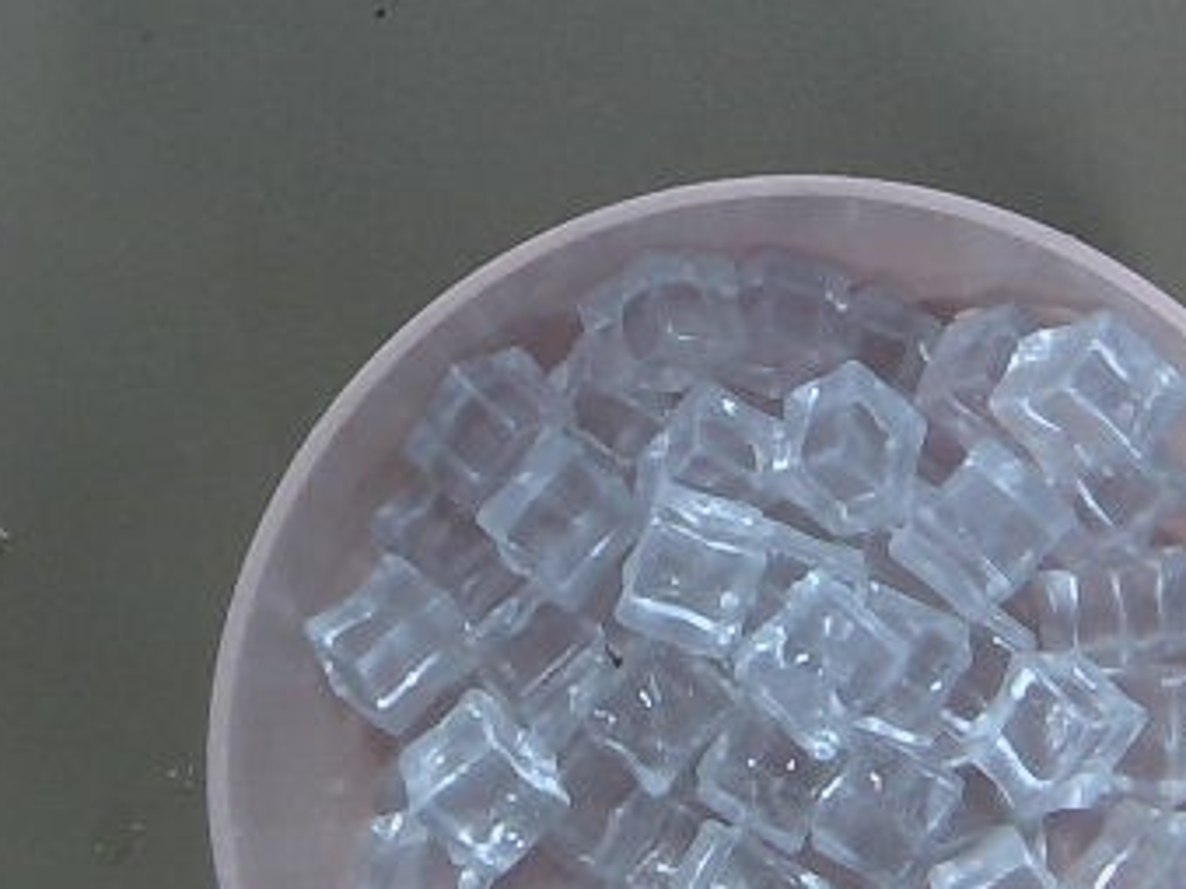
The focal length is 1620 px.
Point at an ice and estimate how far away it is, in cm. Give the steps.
Position in the image: (393, 638)
Opposite edges: (339, 696), (443, 592)
Span in the image = sqrt((443 - 339)**2 + (696 - 592)**2) = 147 px
Physical span ~ 2.7 cm
Distance = focal length * physical span / span in the image = 1620 * 2.7 / 147 = 29.8 cm
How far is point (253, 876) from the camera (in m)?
0.279
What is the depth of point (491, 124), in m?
0.369
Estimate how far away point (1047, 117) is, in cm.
36.1
